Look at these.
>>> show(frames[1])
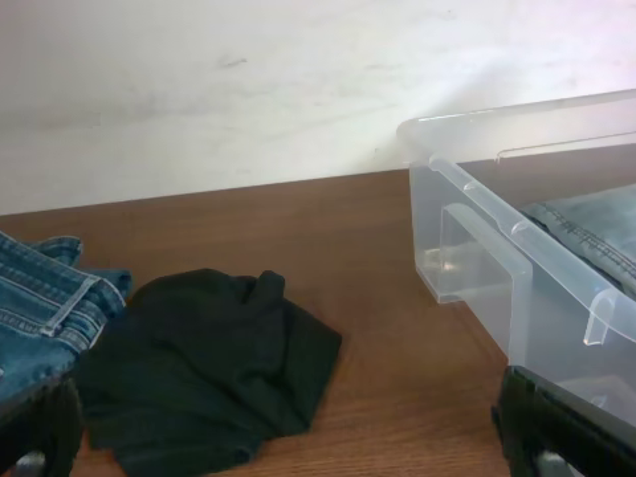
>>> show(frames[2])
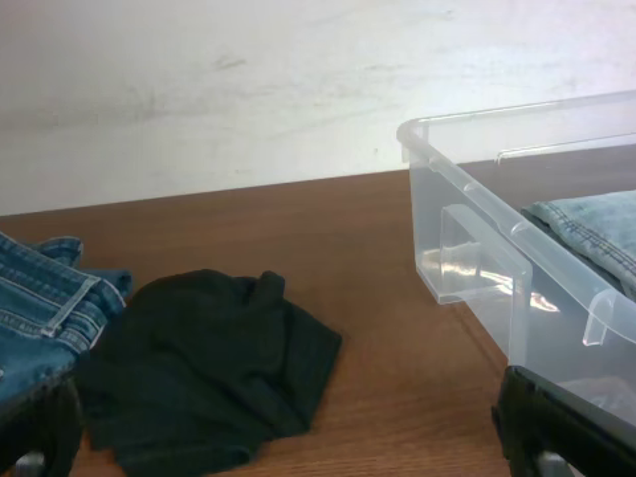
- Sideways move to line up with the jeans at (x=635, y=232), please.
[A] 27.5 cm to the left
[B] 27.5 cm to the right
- B
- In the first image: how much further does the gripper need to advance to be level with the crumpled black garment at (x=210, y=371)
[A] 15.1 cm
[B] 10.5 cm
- A
